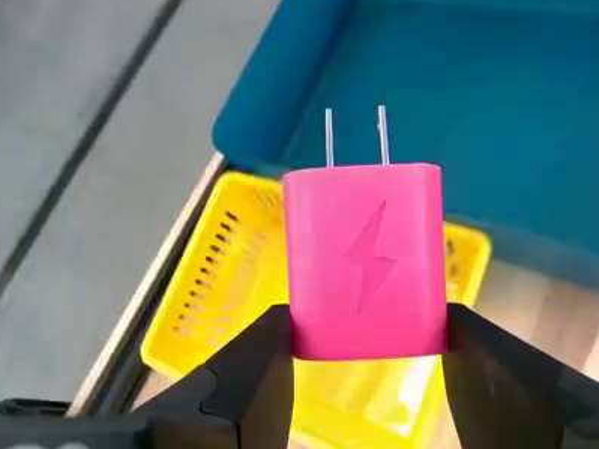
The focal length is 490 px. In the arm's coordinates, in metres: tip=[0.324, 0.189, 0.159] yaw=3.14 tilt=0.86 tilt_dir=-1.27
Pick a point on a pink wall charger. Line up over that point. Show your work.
Pink wall charger: pixel (362, 254)
Where the gripper would land: (373, 328)
Offset right in the image ≈ 0.003 m
Offset up in the image ≈ 0.010 m
Image right, in the arm's axes = (cos(yaw), sin(yaw)) = (cos(3.14), sin(3.14)) = (-1.000, 0.002)
Image up, in the arm's axes = (-sin(yaw), cos(yaw)) = (-0.002, -1.000)
Move = offset right × image right + offset up × image up = 0.003 × (-1.000, 0.002) + 0.010 × (-0.002, -1.000) = (-0.003, -0.010) m
Target = tip + move = (0.324, 0.189) + (-0.003, -0.010) = (0.321, 0.179) m
Distance to move = √((-0.003)² + (-0.010)²) = 0.010 m
Lined up already (within 0.02 m)? 0.010 < 0.02, so yes
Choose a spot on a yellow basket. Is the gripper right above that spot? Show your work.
Yellow basket: pixel (221, 307)
Where the gripper would land: (373, 328)
Offset right in the image ≈ -0.125 m
Offset up in the image ≈ 0.063 m
Image right, in the arm's axes = (cos(yaw), sin(yaw)) = (cos(3.14), sin(3.14)) = (-1.000, 0.002)
Image up, in the arm's axes = (-sin(yaw), cos(yaw)) = (-0.002, -1.000)
Move = offset right × image right + offset up × image up = -0.125 × (-1.000, 0.002) + 0.063 × (-0.002, -1.000) = (0.125, -0.063) m
Target = tip + move = (0.324, 0.189) + (0.125, -0.063) = (0.449, 0.126) m
Distance to move = √(0.125² + (-0.063)²) = 0.140 m
Lined up (within 0.02 m)? 0.140 ≥ 0.02, so no
